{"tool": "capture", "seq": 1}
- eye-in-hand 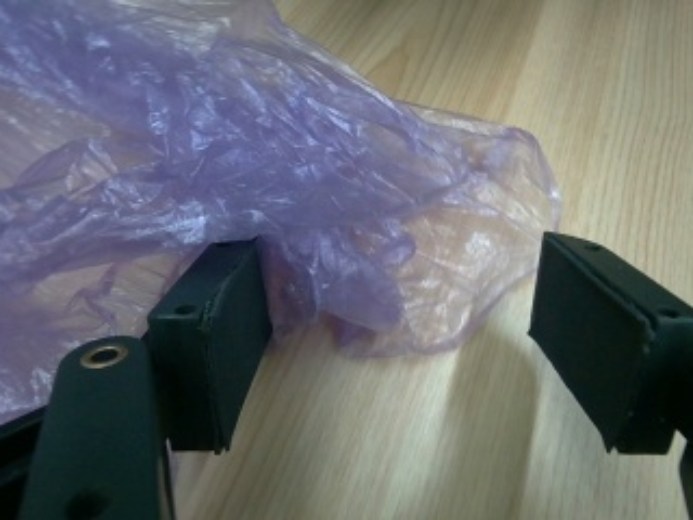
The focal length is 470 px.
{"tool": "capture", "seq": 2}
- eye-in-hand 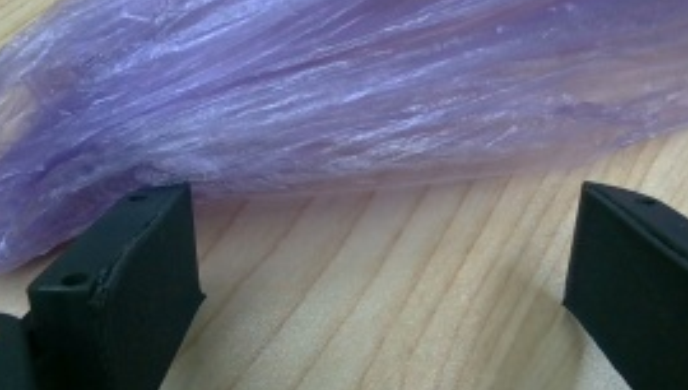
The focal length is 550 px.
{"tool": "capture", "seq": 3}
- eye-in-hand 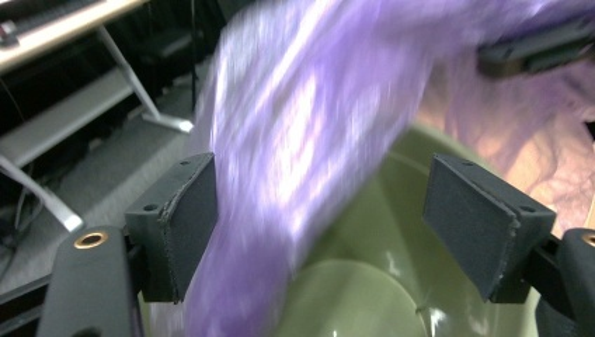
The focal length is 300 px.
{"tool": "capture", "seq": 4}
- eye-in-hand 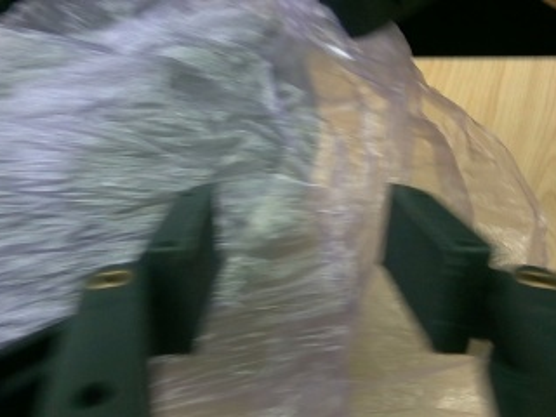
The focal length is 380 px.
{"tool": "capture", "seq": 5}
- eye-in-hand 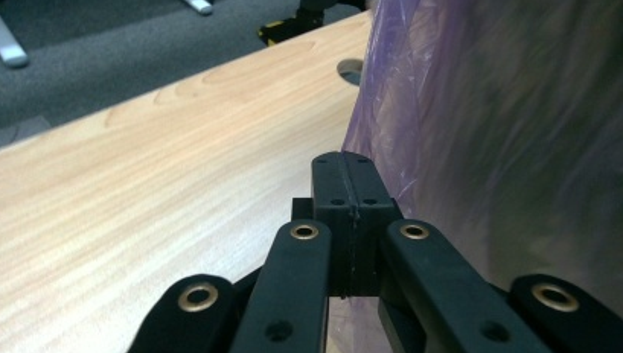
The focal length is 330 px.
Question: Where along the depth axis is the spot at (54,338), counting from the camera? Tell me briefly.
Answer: Approximately 163mm.

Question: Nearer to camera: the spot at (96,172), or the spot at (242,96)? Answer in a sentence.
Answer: The nearer one is the spot at (96,172).

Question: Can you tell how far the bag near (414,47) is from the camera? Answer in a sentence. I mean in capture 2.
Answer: The camera is 114mm from the bag near (414,47).

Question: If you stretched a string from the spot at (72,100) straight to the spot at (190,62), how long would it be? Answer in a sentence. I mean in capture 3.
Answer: My estimate is 784mm.

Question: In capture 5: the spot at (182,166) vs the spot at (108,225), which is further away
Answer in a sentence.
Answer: The more distant is the spot at (182,166).

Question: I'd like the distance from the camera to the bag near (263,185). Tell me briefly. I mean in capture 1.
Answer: Around 106mm.

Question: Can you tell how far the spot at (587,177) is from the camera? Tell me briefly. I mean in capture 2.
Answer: About 111mm.

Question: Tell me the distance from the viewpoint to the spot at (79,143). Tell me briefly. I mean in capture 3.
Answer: 1844mm.

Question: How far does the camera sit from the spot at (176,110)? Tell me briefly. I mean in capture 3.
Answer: About 2029mm from the camera.

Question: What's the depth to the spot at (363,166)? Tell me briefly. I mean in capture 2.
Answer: 105mm from the camera.

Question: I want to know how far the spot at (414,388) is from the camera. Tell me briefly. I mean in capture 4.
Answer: Roughly 248mm from the viewpoint.

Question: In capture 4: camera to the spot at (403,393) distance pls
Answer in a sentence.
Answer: Its depth is about 249mm.

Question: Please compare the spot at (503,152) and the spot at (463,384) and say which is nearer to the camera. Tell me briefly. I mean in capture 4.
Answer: Looks like the spot at (463,384).

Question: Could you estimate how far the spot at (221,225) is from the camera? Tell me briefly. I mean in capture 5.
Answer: 215mm or so.

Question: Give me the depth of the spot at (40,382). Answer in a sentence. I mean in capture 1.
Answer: The camera is 86mm from the spot at (40,382).

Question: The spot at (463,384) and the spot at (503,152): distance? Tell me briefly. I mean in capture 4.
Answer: Roughly 213mm.

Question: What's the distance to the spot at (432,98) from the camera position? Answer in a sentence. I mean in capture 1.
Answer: It's roughly 143mm from the lens.

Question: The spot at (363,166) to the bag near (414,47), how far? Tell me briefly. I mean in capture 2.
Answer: ~29mm

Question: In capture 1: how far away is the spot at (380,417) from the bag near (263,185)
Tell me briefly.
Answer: Roughly 56mm.

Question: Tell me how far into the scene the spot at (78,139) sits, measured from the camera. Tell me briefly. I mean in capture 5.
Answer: 238mm, roughly.

